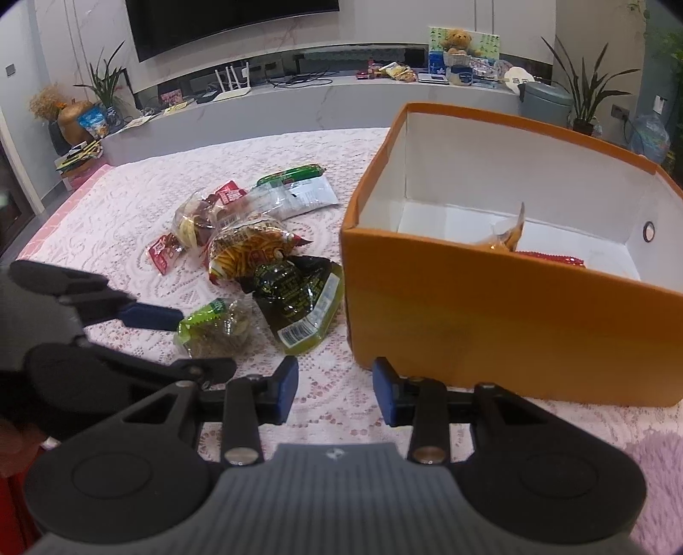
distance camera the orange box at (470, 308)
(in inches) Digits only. 5.5
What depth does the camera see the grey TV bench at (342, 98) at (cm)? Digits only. 132.9
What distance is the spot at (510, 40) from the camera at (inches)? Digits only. 43.9
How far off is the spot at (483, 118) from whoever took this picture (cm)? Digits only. 24.2
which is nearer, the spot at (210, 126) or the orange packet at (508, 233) orange packet at (508, 233)
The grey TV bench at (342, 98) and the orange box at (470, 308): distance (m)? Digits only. 1.498
